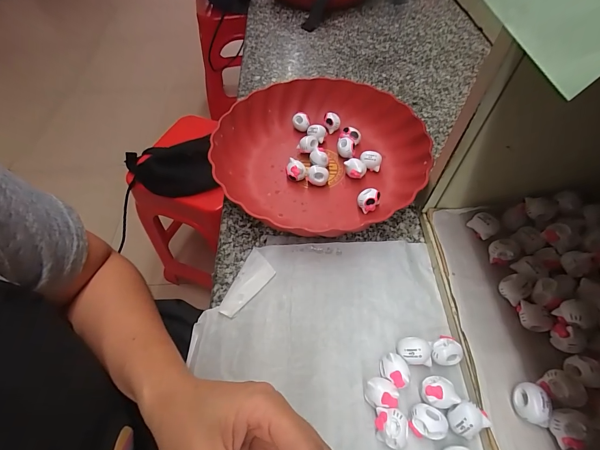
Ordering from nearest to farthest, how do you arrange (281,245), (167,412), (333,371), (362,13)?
(167,412) < (333,371) < (281,245) < (362,13)

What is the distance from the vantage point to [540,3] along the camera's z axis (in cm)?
13.5

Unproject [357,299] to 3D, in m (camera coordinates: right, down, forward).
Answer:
(0.055, 0.070, 0.291)

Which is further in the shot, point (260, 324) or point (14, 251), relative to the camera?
point (260, 324)

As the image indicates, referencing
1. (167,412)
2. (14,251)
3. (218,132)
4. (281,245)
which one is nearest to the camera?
(167,412)

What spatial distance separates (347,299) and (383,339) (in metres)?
0.046

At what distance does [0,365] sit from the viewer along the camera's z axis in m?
0.171

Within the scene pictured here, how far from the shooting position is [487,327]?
259 millimetres

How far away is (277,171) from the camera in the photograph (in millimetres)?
388

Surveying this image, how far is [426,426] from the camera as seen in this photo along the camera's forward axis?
0.715 ft

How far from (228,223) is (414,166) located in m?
0.222

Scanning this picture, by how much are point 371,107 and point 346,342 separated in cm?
30.4

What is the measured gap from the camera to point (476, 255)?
11.75 inches

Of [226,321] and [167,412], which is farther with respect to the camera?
[226,321]

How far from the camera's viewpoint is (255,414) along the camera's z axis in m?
0.162

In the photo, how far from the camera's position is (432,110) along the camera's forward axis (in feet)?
1.502

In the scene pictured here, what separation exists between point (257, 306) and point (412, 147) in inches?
10.09

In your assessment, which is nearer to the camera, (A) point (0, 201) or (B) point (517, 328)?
(A) point (0, 201)

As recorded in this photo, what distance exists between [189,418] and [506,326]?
252 millimetres

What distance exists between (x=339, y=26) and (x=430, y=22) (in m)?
0.178

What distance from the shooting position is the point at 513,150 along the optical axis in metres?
0.251

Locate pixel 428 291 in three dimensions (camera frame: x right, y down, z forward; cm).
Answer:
(12.2, 6.3, 29.1)

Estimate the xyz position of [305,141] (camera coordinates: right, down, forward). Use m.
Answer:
(0.006, -0.107, 0.392)
